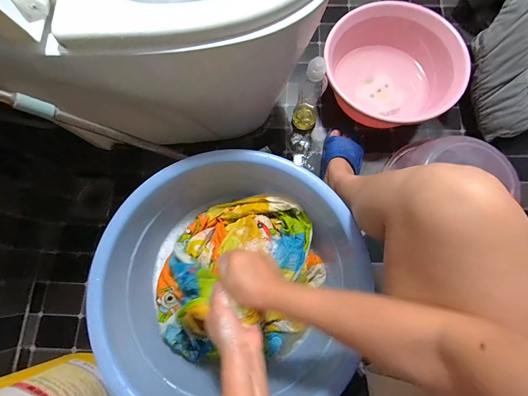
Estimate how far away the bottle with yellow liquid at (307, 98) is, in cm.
67.9
